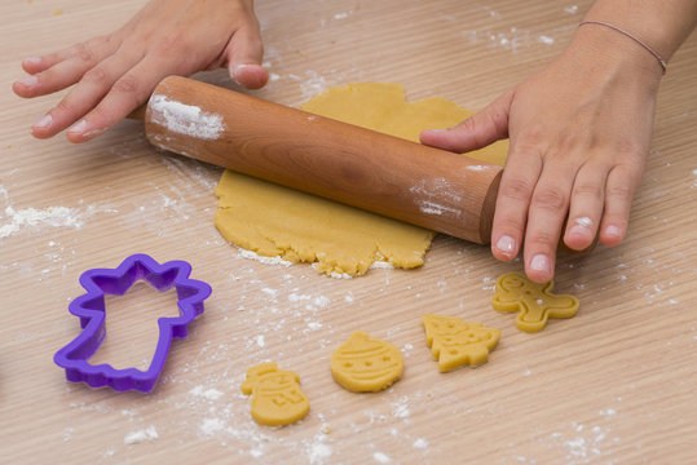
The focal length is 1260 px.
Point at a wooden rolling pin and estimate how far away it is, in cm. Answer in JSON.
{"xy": [326, 156], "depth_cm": 74.8}
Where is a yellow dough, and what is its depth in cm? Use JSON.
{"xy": [329, 218], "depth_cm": 76.3}
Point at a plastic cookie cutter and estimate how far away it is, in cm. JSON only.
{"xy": [98, 314], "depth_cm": 68.7}
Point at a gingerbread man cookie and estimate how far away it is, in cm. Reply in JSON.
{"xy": [532, 301], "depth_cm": 70.4}
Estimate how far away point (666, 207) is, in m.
0.77
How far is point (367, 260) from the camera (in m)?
0.73
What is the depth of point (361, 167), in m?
0.74
